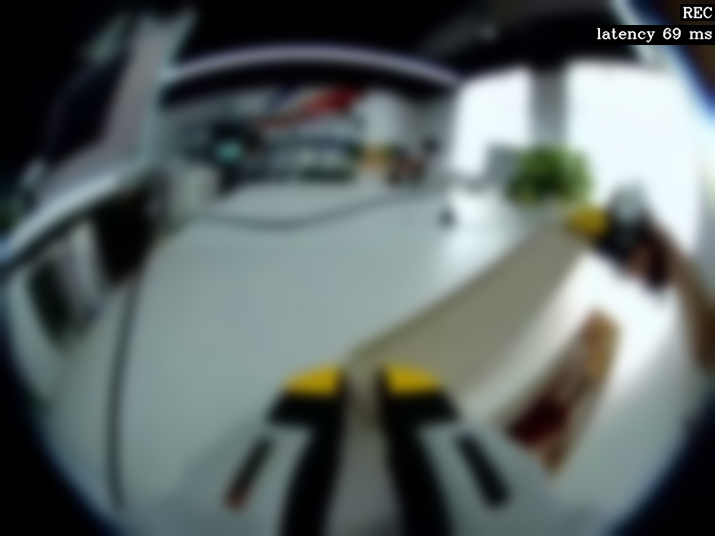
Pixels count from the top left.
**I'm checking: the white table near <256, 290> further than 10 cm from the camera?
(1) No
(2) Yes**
(2) Yes

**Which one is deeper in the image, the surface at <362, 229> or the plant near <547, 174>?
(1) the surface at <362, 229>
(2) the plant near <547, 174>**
(2) the plant near <547, 174>

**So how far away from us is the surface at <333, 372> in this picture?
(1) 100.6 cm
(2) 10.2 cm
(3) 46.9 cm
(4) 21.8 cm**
(2) 10.2 cm

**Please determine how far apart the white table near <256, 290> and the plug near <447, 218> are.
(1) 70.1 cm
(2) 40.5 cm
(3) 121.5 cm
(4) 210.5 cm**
(2) 40.5 cm

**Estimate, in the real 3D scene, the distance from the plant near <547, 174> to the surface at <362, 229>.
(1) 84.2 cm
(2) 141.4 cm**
(1) 84.2 cm

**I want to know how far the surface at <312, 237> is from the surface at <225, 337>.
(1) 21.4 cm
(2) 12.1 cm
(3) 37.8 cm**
(1) 21.4 cm

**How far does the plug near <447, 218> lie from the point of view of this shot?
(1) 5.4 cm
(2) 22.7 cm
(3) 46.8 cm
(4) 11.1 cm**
(3) 46.8 cm

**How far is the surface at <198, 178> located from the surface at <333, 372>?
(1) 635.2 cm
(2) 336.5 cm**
(2) 336.5 cm

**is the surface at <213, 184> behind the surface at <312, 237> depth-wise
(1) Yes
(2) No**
(1) Yes

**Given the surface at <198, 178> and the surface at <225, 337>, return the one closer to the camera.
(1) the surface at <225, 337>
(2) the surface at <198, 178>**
(1) the surface at <225, 337>

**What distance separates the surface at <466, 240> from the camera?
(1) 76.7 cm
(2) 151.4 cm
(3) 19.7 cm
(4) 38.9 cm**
(4) 38.9 cm

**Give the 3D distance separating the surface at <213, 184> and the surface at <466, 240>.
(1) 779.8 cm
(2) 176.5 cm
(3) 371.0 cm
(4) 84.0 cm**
(3) 371.0 cm

